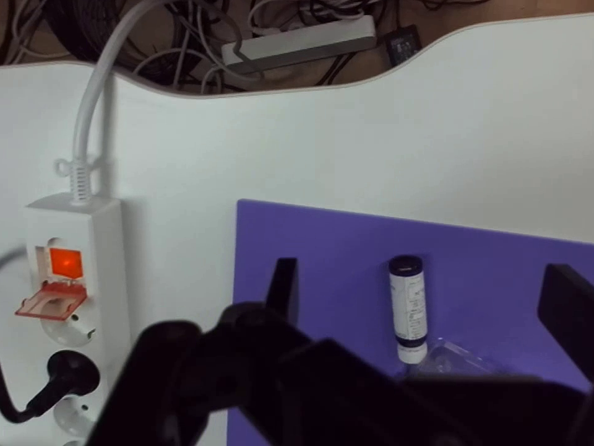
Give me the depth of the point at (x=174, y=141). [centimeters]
Looks like 32.3 centimeters.
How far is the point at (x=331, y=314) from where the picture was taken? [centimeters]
Estimated at 34.8 centimeters.
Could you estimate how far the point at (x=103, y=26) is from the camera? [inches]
40.9 inches, roughly.
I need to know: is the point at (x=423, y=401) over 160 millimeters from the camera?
No.
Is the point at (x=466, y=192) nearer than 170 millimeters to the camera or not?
No.
